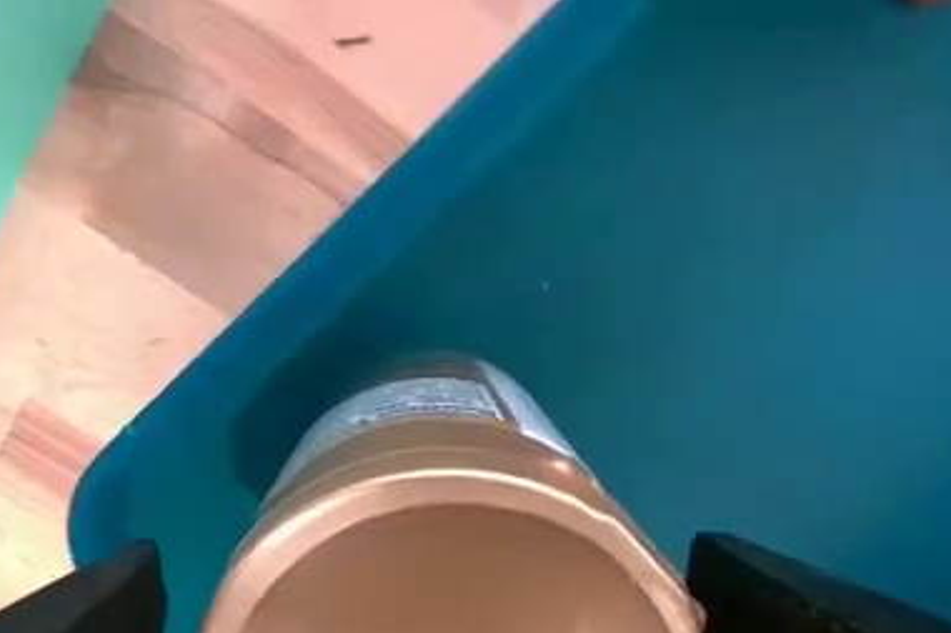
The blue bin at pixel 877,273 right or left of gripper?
Right

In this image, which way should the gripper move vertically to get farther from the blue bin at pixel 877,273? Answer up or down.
Down

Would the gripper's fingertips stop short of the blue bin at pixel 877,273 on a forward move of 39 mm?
Yes

